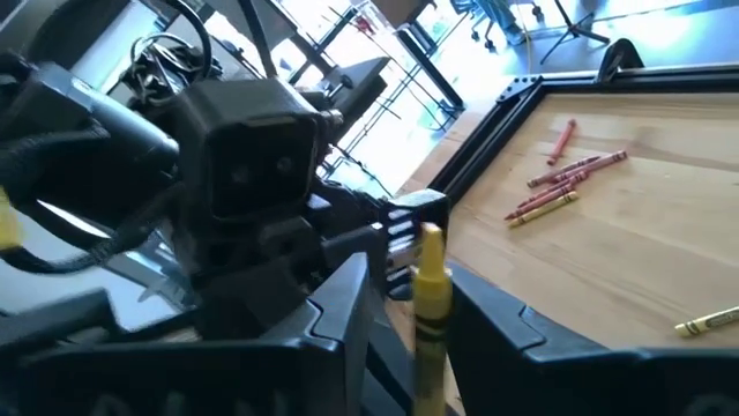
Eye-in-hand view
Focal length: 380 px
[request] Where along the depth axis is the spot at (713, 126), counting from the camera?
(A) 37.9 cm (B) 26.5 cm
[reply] A
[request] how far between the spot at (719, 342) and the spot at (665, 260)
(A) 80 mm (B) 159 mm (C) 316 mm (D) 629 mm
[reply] A
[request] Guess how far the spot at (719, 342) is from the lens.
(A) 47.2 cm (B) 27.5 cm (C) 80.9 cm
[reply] B
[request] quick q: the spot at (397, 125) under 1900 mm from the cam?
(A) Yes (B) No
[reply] B
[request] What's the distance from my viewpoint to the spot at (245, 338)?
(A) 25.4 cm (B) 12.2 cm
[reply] B
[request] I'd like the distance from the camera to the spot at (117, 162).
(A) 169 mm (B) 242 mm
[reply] A
